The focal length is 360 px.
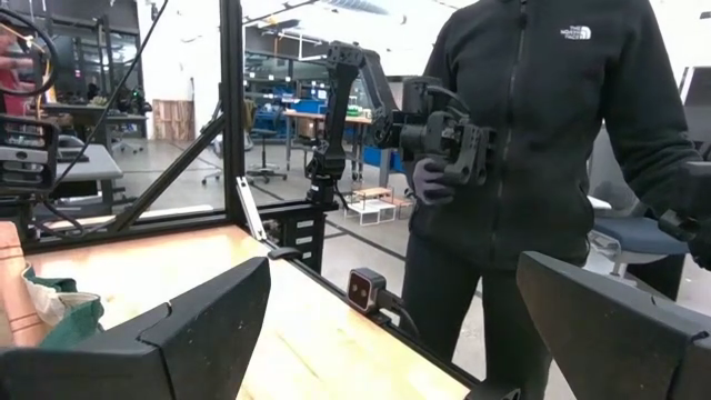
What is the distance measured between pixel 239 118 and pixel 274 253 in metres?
0.297

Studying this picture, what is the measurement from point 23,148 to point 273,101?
15.373 ft

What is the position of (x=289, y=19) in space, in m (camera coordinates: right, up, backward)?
(-0.882, 2.355, -4.569)

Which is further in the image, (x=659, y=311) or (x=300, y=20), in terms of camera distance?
(x=300, y=20)

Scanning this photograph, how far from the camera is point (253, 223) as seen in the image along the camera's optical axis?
2.378 feet

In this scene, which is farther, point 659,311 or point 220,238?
point 220,238

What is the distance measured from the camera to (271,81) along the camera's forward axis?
15.217 ft

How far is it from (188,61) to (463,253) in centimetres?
472.3

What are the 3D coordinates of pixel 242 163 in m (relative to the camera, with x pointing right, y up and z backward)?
(-0.245, 0.084, -0.761)

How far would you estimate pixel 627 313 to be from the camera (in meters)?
0.067

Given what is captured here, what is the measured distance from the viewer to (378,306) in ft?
1.513

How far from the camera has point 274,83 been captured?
466.1 centimetres

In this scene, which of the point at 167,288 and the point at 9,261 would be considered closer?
the point at 9,261

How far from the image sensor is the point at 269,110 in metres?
4.712

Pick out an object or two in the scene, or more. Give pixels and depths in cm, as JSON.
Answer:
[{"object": "black jacket", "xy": [533, 145], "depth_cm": 52.5}]

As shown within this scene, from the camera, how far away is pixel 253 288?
0.307 ft

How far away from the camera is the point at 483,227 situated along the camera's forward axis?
0.578 metres

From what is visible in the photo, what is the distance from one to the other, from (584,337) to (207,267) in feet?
1.891
